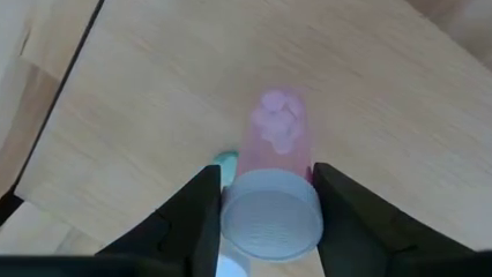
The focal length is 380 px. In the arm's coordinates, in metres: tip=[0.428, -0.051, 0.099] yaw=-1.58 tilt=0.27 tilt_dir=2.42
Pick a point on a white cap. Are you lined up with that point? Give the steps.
White cap: at (271, 217)
Going straight down, the gripper lands at: (261, 180)
Error right in the image ~ 0.005 m
Error up in the image ~ 0.007 m (as if seen from straight overhead; perspective puts the point's pixel below the landing spot)
Image right, in the arm's axes = (cos(yaw), sin(yaw)) = (cos(-1.58), sin(-1.58)) = (-0.009, -1.000)
Image up, in the arm's axes = (-sin(yaw), cos(yaw)) = (1.000, -0.009)
Move = error right * image right + error up * image up = 0.005 * (-0.009, -1.000) + 0.007 * (1.000, -0.009) = (0.007, -0.005) m
Target = tip + move = (0.428, -0.051) + (0.007, -0.005) = (0.435, -0.056) m
Length of the move = sqrt(0.007**2 + (-0.005)**2) = 0.009 m
Lined up (within 0.02 m)? 0.009 < 0.02, so yes
